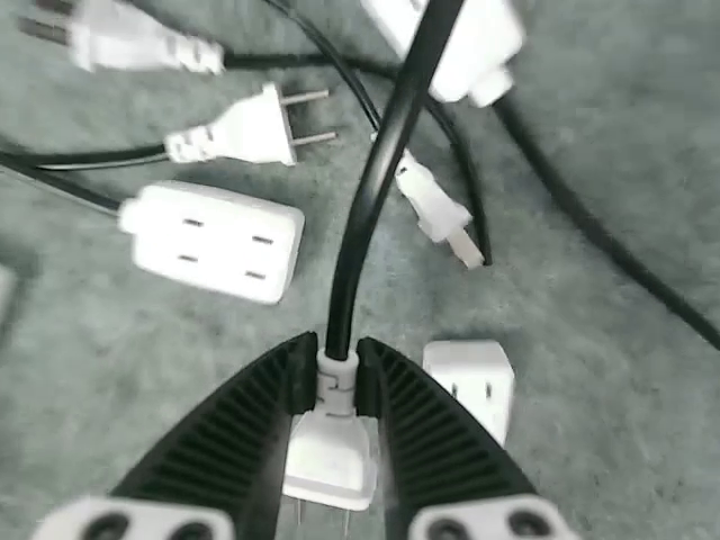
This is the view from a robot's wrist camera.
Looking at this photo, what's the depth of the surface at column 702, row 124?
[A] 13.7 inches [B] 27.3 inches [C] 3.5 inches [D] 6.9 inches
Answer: D
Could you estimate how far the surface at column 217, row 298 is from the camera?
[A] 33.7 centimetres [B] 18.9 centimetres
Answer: B
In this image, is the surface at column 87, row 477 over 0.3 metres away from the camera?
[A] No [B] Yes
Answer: A
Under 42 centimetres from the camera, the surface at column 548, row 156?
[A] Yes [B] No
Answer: A
